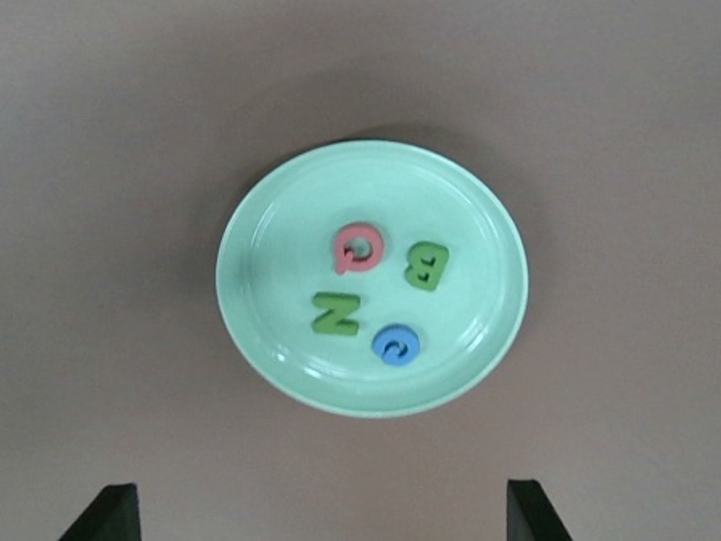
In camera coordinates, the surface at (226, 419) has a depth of 0.49 m.
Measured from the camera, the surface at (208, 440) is 0.50 m away.
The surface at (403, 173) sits 0.39 m from the camera.
